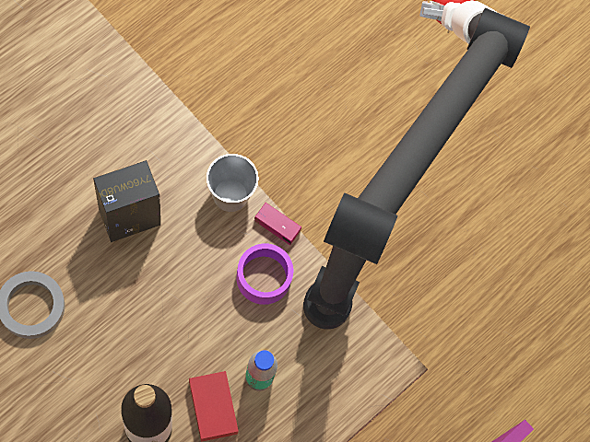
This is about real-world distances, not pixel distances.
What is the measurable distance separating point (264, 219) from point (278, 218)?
0.025 metres

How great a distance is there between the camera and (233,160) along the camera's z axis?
2.282m

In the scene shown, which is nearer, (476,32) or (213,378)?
(476,32)

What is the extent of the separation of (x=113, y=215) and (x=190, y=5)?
1.325 m

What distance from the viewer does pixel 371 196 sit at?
1554 millimetres

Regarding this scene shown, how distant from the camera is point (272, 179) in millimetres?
3257

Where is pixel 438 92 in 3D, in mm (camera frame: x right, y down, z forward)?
(183, -164, 1719)

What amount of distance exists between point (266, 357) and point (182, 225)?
1.066ft

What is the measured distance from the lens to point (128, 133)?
7.736ft

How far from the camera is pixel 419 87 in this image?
11.034 feet

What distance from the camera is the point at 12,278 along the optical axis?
7.339 feet

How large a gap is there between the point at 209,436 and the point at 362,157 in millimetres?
1262

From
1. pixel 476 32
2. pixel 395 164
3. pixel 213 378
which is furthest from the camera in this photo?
pixel 213 378

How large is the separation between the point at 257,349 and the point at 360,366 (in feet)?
0.577

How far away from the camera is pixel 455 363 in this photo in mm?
3156

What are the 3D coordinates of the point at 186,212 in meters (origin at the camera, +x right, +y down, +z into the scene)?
(-0.187, -0.015, 2.322)

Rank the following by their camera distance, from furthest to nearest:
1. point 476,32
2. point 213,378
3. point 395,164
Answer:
point 213,378 > point 476,32 > point 395,164

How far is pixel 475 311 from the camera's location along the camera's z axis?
3198mm

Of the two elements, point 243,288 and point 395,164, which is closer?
point 395,164

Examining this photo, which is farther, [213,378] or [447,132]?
[213,378]

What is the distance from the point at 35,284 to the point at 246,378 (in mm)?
388

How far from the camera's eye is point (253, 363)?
2131 mm

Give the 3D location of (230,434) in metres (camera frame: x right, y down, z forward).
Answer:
(-0.104, 0.348, 2.196)
